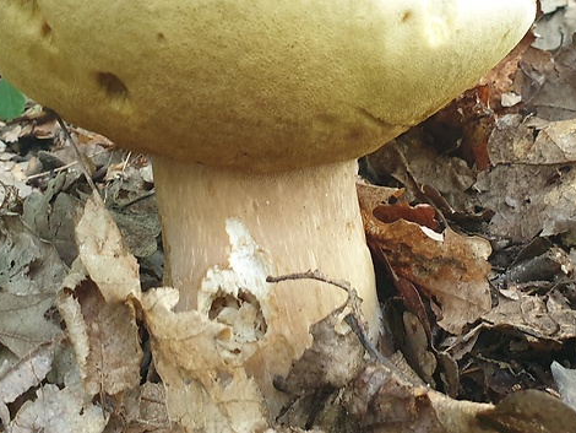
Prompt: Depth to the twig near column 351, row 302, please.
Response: approx. 0.253 m

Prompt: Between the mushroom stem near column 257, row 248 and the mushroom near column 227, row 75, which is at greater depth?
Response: the mushroom stem

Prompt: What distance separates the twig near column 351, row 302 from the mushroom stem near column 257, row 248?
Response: approx. 0.026 m

